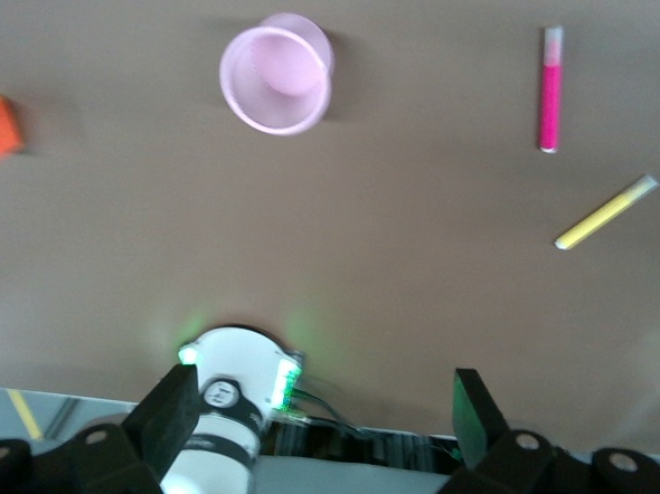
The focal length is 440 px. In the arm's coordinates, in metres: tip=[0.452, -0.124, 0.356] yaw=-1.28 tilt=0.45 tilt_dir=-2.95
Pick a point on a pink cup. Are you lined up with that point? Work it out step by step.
Pink cup: at (276, 68)
Going straight down, the gripper lands at: (358, 116)
Offset right in the image: about -0.083 m
Offset up in the image: about 0.053 m
Image right, in the arm's axes = (cos(yaw), sin(yaw)) = (cos(-1.28), sin(-1.28)) = (0.287, -0.958)
Image up, in the arm's axes = (-sin(yaw), cos(yaw)) = (0.958, 0.287)
Move = offset right * image right + offset up * image up = -0.083 * (0.287, -0.958) + 0.053 * (0.958, 0.287) = (0.027, 0.095) m
Target = tip + move = (0.452, -0.124) + (0.027, 0.095) = (0.479, -0.029) m
Distance to move = sqrt(0.027^2 + 0.095^2) = 0.099 m
Lined up (within 0.02 m)? 0.099 >= 0.02, so no
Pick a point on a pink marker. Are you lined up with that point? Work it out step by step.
Pink marker: at (555, 32)
Going straight down, the gripper lands at: (358, 116)
Offset right in the image: about 0.194 m
Offset up in the image: about 0.085 m
Image right, in the arm's axes = (cos(yaw), sin(yaw)) = (cos(-1.28), sin(-1.28)) = (0.287, -0.958)
Image up, in the arm's axes = (-sin(yaw), cos(yaw)) = (0.958, 0.287)
Move = offset right * image right + offset up * image up = 0.194 * (0.287, -0.958) + 0.085 * (0.958, 0.287) = (0.137, -0.161) m
Target = tip + move = (0.452, -0.124) + (0.137, -0.161) = (0.589, -0.285) m
Distance to move = sqrt(0.137^2 + (-0.161)^2) = 0.211 m
Lined up (within 0.02 m)? 0.211 >= 0.02, so no
